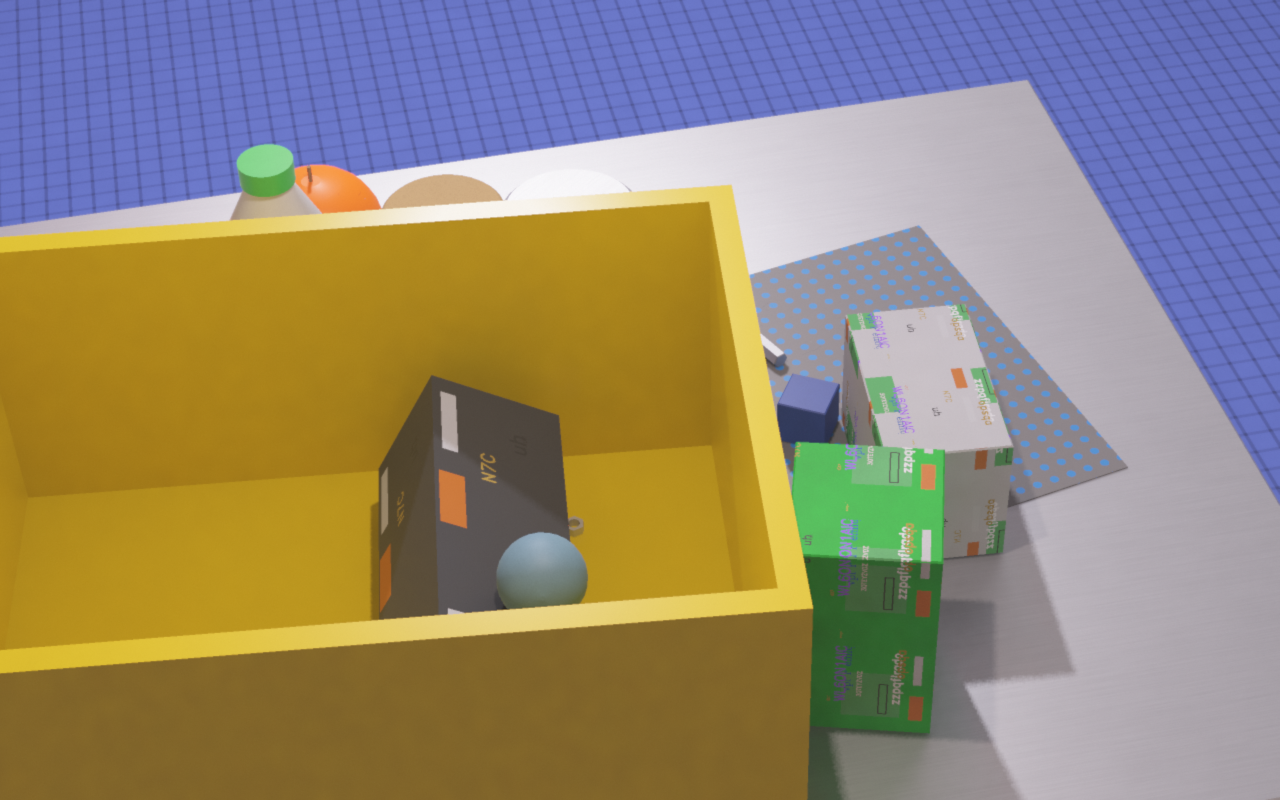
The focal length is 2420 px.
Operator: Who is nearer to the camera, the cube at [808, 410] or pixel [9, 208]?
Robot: the cube at [808, 410]
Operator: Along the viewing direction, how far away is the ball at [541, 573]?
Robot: 111 cm
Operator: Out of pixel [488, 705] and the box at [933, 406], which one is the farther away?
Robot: the box at [933, 406]
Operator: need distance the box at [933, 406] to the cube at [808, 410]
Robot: 9 cm
